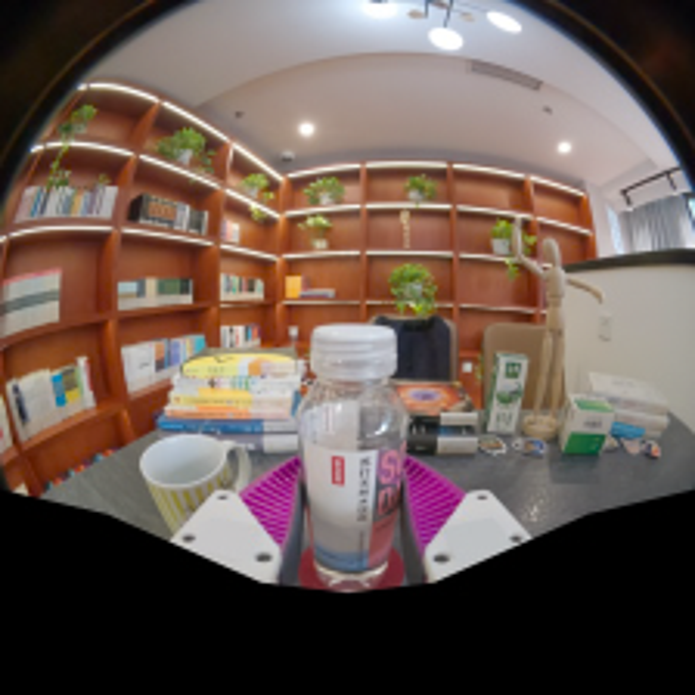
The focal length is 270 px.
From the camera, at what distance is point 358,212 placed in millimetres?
2313

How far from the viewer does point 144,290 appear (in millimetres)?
1190

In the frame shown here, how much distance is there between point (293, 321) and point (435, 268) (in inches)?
58.32

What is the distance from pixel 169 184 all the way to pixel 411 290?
200.1cm

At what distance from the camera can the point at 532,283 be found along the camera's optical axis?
6.616ft

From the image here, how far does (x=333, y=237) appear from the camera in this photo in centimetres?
241.3

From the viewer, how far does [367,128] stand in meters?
1.672

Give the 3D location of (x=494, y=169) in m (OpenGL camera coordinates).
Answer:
(1.327, 1.614, -1.787)

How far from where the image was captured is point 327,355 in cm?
10.1

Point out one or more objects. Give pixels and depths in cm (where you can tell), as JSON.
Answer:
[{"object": "water bottle", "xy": [352, 435]}, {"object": "potted plant", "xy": [414, 293], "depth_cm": 211.5}, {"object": "tabletop", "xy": [94, 491]}, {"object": "mug", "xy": [187, 476], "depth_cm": 20.0}]

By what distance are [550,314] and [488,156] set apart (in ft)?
7.998

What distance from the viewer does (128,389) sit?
107.9cm

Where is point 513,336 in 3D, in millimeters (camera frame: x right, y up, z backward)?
(670, 39, -960)

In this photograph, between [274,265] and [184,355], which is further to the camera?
[274,265]

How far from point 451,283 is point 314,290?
4.161 ft

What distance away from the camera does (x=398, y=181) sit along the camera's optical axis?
85.64 inches

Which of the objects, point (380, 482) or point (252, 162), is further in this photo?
point (252, 162)

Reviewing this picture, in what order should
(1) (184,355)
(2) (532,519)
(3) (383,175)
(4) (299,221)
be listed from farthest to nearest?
1. (4) (299,221)
2. (3) (383,175)
3. (1) (184,355)
4. (2) (532,519)
